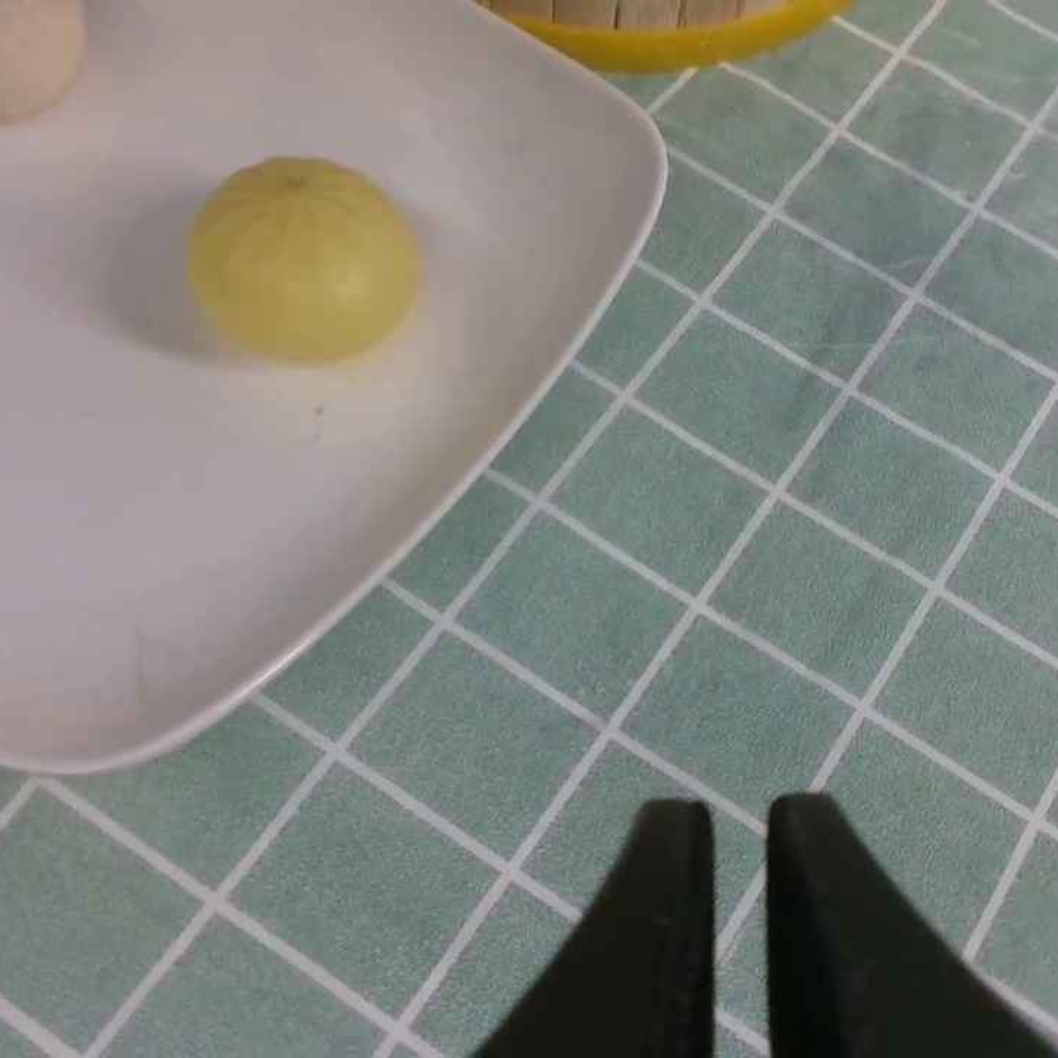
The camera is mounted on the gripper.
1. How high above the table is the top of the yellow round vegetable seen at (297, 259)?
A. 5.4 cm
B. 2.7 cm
A.
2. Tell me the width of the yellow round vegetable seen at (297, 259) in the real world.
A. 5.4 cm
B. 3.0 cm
A.
